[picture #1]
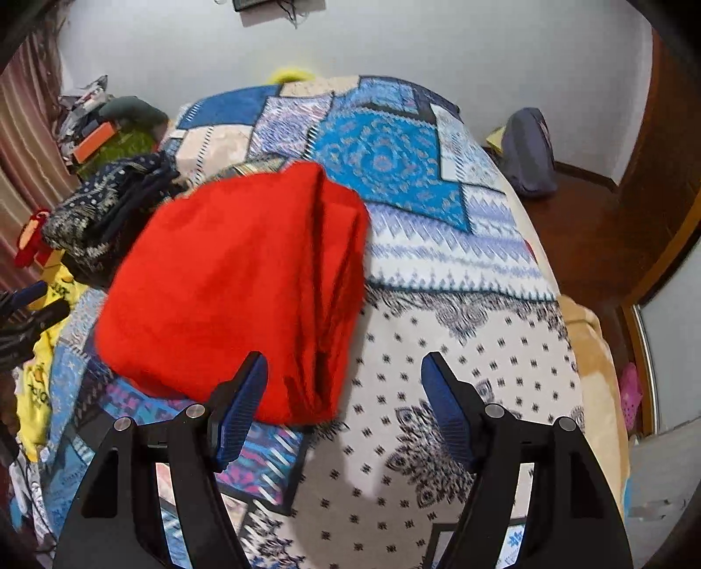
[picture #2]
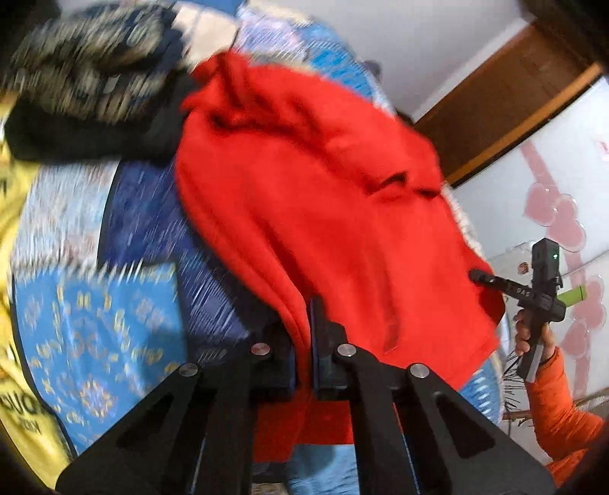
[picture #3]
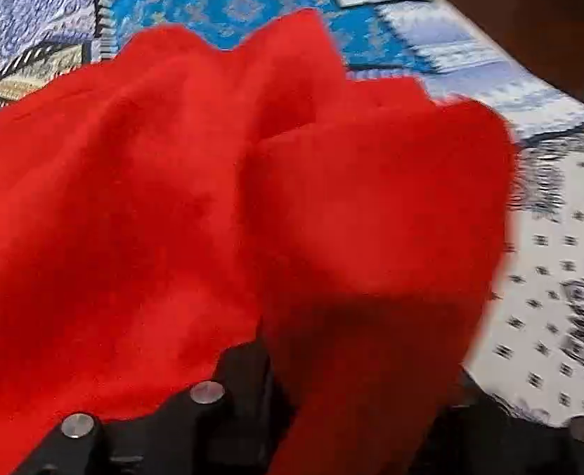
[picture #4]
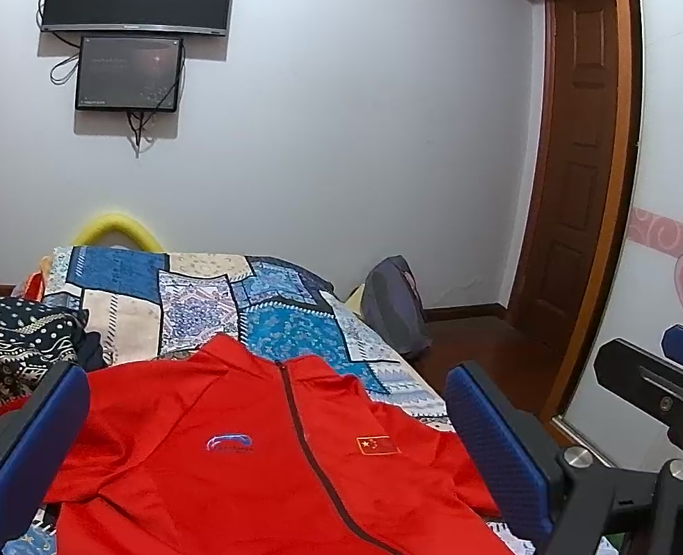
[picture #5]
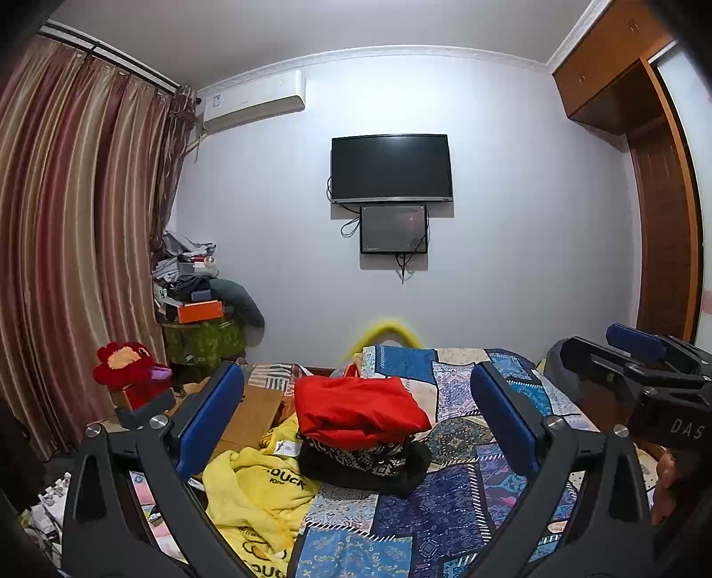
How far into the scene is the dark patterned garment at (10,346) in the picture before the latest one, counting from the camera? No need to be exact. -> 41 centimetres
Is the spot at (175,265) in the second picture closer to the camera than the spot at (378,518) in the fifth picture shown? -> Yes
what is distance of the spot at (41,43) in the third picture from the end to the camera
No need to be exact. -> 27 centimetres
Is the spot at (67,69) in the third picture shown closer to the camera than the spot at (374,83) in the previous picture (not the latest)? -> Yes
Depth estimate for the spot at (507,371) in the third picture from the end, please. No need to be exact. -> 17 centimetres
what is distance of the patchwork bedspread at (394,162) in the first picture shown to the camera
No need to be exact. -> 40 centimetres
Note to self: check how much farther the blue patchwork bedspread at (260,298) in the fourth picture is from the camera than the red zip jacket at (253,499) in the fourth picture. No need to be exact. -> 52 centimetres
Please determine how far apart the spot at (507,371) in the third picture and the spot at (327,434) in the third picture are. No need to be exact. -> 14 centimetres
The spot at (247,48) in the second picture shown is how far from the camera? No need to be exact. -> 37 centimetres
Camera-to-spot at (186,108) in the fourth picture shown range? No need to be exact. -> 148 centimetres
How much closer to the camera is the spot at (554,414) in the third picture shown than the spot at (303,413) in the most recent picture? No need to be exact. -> 27 centimetres
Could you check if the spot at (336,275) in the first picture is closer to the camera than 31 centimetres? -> Yes
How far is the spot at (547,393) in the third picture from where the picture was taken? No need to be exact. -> 16 centimetres
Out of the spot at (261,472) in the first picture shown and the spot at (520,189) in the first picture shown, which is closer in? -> The spot at (261,472) in the first picture shown
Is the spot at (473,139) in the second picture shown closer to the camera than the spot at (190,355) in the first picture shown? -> No
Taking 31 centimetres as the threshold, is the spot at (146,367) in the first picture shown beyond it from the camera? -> No
